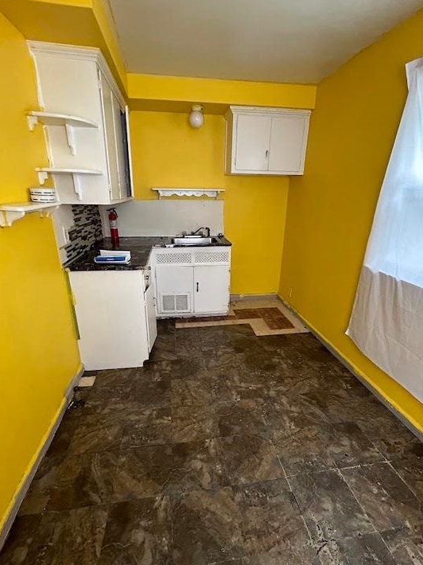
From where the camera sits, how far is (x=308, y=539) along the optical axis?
1206 mm

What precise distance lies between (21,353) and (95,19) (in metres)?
1.71

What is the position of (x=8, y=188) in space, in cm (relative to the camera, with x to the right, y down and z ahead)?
(-100, -46, 144)

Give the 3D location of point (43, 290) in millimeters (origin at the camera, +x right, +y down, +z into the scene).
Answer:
(-1035, 51, 1769)

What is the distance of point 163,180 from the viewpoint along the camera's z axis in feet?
11.1

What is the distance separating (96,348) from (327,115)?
2953 millimetres

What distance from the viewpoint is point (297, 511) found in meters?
1.32

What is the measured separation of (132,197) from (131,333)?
63.2 inches

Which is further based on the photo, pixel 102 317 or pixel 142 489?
pixel 102 317

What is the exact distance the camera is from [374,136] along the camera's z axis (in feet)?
6.88

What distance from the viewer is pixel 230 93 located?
2.85 m

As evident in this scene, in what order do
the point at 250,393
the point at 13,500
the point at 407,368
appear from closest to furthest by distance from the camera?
1. the point at 13,500
2. the point at 407,368
3. the point at 250,393

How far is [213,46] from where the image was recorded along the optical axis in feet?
7.23

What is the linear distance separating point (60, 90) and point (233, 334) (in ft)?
7.83

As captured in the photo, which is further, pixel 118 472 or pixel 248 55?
pixel 248 55

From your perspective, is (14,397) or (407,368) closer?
(14,397)

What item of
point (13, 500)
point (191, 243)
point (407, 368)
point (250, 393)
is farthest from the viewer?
point (191, 243)

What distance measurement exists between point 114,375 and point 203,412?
850mm

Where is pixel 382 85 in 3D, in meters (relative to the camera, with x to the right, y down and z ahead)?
(1.17, -1.35, 2.03)

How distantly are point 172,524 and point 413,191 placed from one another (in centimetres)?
218

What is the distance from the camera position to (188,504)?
1.34m

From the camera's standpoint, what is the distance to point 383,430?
1790 mm

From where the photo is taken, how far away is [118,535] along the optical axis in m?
1.21
